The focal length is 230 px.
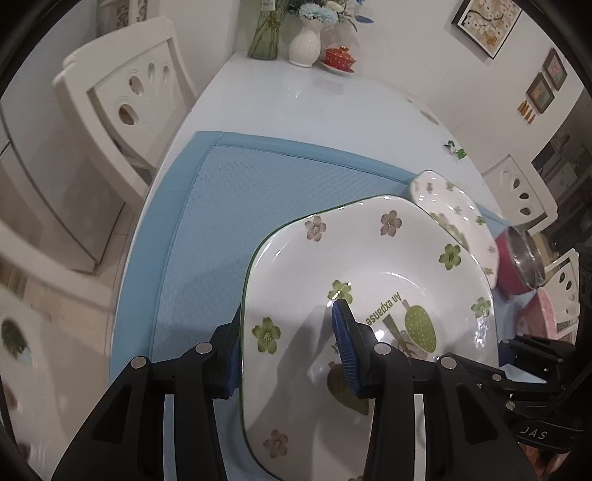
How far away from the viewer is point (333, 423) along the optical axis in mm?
94

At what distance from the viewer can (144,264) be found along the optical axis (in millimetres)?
158

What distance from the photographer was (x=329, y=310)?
0.127 metres

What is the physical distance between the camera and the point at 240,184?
22.2 centimetres

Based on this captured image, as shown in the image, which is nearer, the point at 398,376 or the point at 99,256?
the point at 398,376

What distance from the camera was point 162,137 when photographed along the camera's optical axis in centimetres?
32.1

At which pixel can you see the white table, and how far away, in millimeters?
(303, 99), 383 millimeters

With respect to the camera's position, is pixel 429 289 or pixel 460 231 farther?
pixel 460 231

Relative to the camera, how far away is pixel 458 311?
0.138m

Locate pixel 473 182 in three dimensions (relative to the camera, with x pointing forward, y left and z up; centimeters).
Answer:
(43.8, -47.4, 16.8)

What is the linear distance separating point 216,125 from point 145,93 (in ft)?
0.540

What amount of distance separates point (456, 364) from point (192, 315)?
16.5 centimetres

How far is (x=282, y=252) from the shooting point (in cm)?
11.2

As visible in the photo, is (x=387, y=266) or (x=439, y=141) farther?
(x=439, y=141)

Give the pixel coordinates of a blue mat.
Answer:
(241, 207)

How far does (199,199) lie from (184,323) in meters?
0.116

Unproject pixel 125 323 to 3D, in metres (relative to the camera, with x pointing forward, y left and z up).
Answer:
(0.132, 0.130, -0.059)

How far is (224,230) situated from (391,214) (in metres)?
0.137

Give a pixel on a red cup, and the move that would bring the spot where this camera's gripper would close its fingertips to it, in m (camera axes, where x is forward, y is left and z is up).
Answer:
(339, 57), offset (0.371, -0.139, 0.612)

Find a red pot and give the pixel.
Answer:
[518, 259]

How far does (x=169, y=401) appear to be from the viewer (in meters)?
0.111
